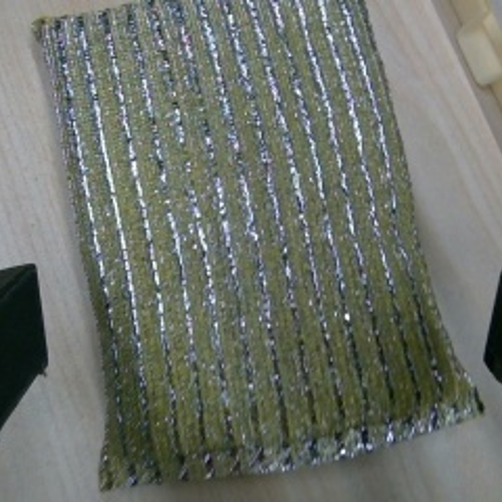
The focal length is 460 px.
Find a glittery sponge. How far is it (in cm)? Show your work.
Position in the image: (281, 362)
Edges: (82, 255), (413, 207)
Size in pixels = √((413 − 82)² + (255 − 207)²) = 334 px
Physical size ≈ 9.3 cm
Distance from the camera = focal length × physical size / size in pixels = 460 × 9.3 / 334 = 12.8 cm
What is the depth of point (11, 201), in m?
0.125
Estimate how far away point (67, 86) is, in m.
0.131
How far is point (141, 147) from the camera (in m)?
0.129
